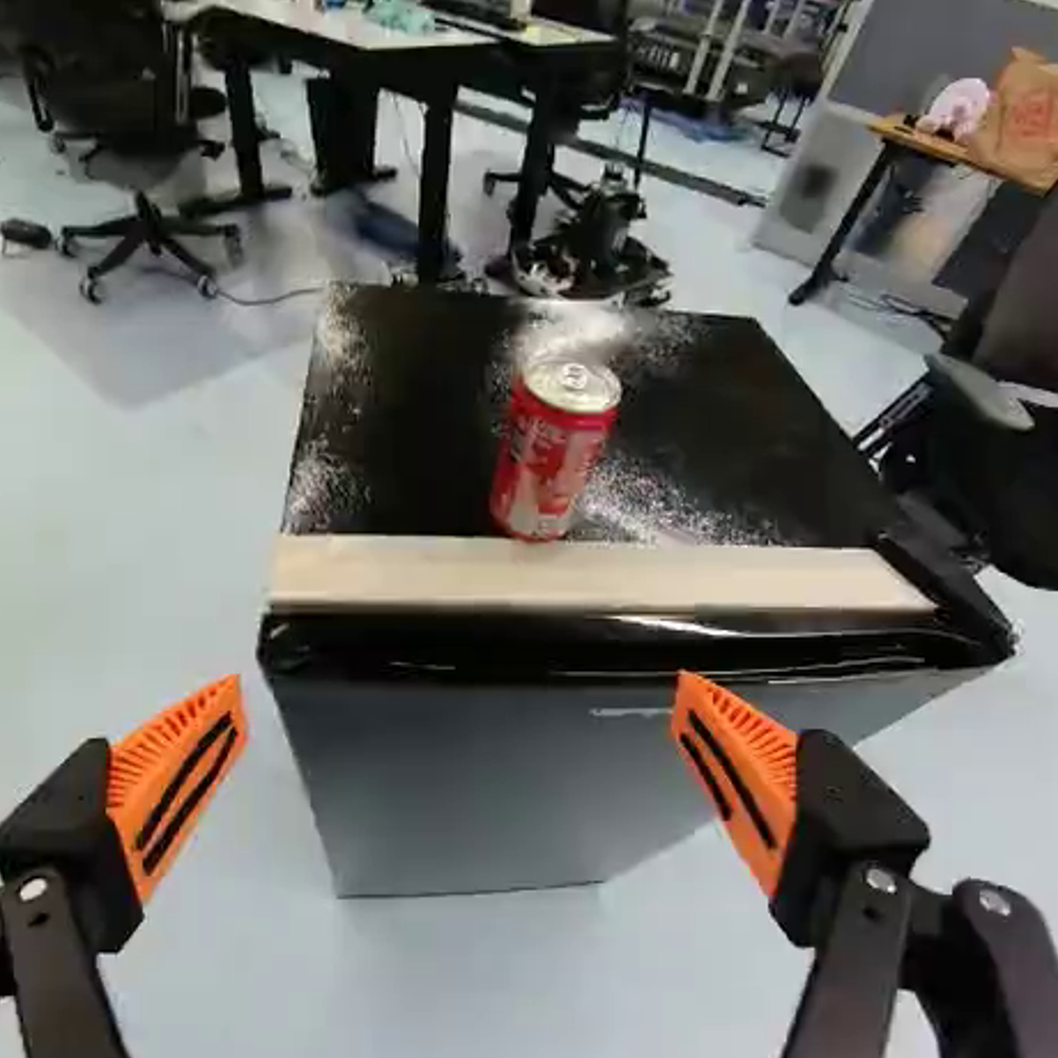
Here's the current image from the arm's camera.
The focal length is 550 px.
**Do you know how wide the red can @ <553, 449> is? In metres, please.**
about 0.055m

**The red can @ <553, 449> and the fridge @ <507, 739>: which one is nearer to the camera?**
the red can

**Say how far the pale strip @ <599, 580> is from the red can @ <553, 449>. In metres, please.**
about 0.091m

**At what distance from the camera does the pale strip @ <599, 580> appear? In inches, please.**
about 13.3in

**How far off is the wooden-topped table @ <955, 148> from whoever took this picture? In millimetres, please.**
about 2034mm

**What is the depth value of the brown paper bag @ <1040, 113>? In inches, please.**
about 70.0in

